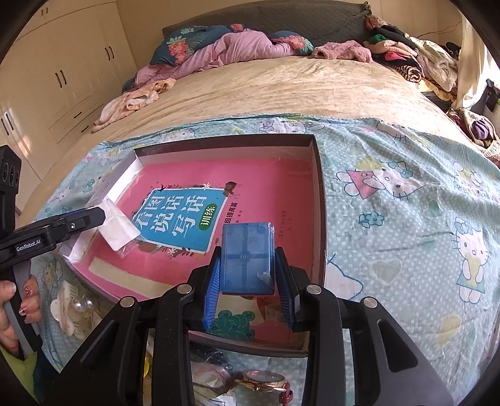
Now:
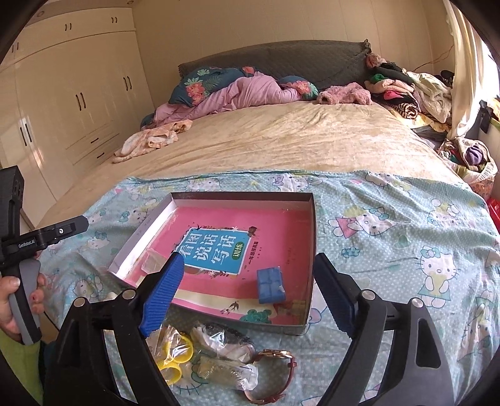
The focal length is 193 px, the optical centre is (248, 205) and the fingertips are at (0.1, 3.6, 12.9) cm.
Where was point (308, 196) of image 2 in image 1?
[308, 140]
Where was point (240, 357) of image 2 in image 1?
[209, 382]
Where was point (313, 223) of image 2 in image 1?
[317, 174]
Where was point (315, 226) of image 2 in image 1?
[321, 178]
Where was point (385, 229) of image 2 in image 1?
[412, 190]
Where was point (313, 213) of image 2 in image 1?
[316, 161]
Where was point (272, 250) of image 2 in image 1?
[257, 215]
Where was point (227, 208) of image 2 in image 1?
[201, 160]
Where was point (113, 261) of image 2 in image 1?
[66, 241]
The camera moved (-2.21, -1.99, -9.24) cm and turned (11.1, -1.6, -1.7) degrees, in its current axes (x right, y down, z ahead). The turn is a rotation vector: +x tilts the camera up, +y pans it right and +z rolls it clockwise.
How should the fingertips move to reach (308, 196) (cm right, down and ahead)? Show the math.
Match in image 1: (308, 140)
Lens distortion: too large to triangulate
Estimated depth ≈ 32.3 cm
Right of the camera ≈ 10.5 cm
Down from the camera ≈ -1.5 cm
From the fingertips = (right, down, depth) − fingertips = (10.5, -1.5, 32.3) − (0.1, 3.6, 12.9) = (10.4, -5.1, 19.4) cm
Between the fingers? no
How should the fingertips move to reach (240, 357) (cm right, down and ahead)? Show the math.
Match in image 1: (209, 382)
Lens distortion: too large to triangulate
Estimated depth ≈ 16.0 cm
Right of the camera ≈ -0.8 cm
Down from the camera ≈ 16.5 cm
From the fingertips = (right, down, depth) − fingertips = (-0.8, 16.5, 16.0) − (0.1, 3.6, 12.9) = (-0.9, 12.9, 3.1) cm
Between the fingers? no
